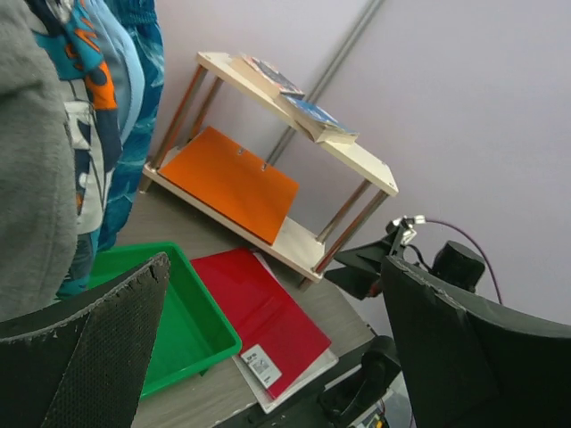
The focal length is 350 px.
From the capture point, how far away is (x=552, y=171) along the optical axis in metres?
0.798

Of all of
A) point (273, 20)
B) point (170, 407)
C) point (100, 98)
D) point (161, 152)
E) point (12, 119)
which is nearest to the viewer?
point (12, 119)

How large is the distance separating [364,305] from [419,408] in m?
0.891

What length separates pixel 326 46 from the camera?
1.081 meters

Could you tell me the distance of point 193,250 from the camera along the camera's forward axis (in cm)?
76.9

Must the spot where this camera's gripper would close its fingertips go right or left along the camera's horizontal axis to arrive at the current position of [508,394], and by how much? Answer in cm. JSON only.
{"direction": "right", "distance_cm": 4.7}

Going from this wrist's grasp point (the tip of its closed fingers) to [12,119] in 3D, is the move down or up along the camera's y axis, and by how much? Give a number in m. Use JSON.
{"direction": "up", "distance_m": 0.060}

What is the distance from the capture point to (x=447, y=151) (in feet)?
3.077

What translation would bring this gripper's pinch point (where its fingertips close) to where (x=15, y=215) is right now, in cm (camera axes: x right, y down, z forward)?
(-12.8, -1.9, 1.8)

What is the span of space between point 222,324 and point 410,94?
820mm

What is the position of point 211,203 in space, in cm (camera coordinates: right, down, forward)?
(-17.5, -2.9, 81.3)

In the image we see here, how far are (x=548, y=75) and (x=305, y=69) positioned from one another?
2.082 feet

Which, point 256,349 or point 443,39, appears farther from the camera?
point 443,39

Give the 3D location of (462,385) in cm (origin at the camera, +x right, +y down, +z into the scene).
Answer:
(4.3, 4.2, 8.5)

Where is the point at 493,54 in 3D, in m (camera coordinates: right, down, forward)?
(0.525, -0.408, 0.876)

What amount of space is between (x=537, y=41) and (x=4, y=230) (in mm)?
1071

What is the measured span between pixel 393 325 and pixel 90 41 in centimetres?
26.7

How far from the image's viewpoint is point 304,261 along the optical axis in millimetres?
871

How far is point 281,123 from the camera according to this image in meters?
1.193

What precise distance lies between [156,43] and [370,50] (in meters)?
0.865

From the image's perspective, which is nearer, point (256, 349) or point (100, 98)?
point (100, 98)

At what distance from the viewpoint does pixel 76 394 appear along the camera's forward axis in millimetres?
81

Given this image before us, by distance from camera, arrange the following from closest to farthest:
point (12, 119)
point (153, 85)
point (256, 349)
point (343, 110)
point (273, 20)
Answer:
point (12, 119), point (153, 85), point (256, 349), point (273, 20), point (343, 110)

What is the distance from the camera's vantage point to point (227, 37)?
0.885m

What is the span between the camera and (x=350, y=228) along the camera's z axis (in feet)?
2.632

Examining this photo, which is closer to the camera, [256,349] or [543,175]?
[256,349]

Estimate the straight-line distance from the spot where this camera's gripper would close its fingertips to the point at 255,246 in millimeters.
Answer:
763
